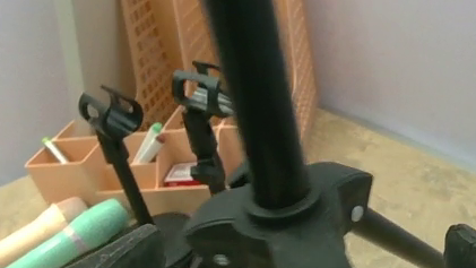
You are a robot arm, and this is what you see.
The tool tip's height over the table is 26.0 centimeters.
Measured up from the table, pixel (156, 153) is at 7.3 centimeters.
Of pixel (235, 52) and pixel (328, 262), pixel (235, 52) is higher.
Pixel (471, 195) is 0.0 centimeters above the table.
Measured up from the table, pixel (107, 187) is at 4.2 centimeters.
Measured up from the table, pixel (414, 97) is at 5.3 centimeters.
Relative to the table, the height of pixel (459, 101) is 6.7 centimeters.
